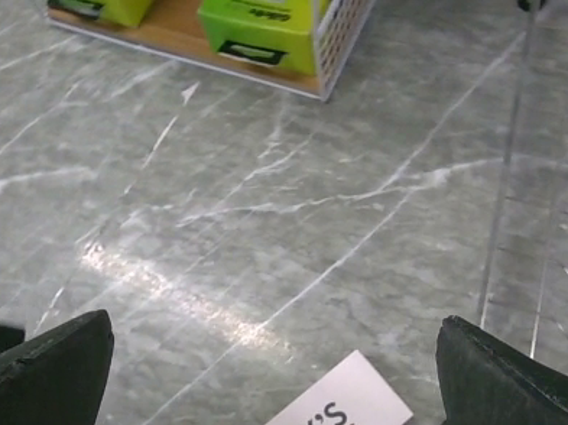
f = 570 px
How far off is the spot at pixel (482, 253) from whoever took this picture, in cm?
approx. 43.0 cm

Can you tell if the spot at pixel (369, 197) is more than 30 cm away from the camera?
yes

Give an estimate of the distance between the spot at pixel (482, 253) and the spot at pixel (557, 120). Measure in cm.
approx. 13.4 cm

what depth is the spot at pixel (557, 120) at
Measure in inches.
approx. 18.4 in

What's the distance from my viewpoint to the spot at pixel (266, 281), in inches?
approx. 17.4 in

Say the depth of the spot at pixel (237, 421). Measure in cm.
approx. 40.1 cm

